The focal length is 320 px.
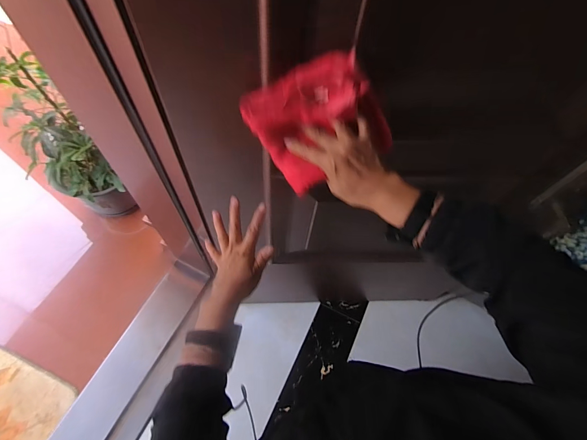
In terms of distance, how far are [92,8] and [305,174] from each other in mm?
383

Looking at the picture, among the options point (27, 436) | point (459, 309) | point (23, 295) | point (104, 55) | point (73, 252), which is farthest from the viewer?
point (73, 252)

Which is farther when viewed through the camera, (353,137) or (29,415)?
(29,415)

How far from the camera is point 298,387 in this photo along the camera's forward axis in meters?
1.29

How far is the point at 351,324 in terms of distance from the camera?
56.55 inches

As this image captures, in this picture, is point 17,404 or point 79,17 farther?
point 17,404

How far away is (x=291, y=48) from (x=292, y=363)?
1.23 m

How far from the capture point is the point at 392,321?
1.41 metres

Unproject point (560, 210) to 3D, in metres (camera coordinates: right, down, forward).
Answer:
(0.547, -0.019, 0.662)

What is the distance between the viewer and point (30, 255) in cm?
192.8

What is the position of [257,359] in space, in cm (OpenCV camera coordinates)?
(-14.9, 58.1, 134.4)

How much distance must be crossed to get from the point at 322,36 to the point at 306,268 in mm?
1208

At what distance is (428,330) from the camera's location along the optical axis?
77.3cm

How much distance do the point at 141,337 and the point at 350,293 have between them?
93.2 centimetres

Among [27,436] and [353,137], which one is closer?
[353,137]

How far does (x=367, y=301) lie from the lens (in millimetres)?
1475

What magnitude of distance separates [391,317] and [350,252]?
33.3cm

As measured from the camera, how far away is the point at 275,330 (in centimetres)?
142.4

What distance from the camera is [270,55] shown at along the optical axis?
1.274 ft

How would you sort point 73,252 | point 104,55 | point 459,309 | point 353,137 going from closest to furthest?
point 353,137, point 104,55, point 459,309, point 73,252

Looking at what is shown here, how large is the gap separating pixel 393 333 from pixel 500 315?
44.13 inches

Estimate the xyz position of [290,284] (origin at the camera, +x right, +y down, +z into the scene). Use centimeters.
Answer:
(-1.4, 30.0, 149.9)

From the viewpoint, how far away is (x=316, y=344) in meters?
1.39
